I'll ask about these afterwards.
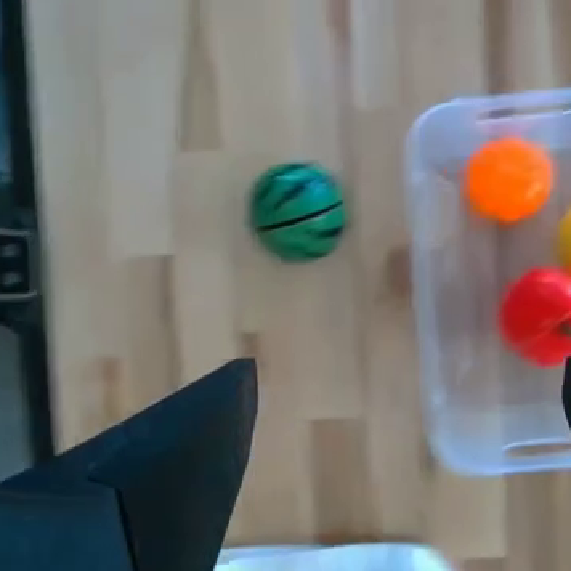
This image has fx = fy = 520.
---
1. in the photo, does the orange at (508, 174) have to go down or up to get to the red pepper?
Down.
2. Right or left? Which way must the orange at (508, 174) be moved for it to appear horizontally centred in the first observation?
Left.
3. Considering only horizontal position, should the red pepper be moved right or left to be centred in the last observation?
Left.
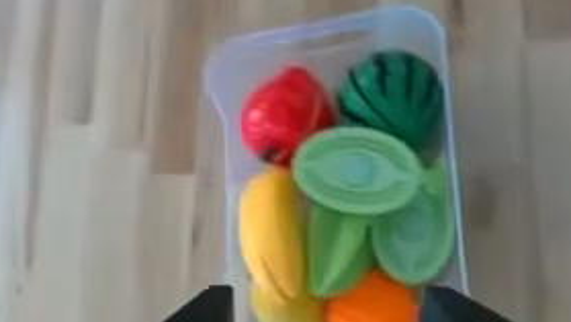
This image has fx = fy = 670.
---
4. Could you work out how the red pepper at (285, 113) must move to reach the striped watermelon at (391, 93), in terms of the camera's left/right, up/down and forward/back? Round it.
Right 6 centimeters, up 1 centimeter, back 3 centimeters.
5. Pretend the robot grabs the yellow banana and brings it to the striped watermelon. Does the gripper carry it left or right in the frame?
Right.
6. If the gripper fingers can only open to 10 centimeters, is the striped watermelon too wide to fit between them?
No.
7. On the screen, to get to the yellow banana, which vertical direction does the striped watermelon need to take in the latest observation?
Down.
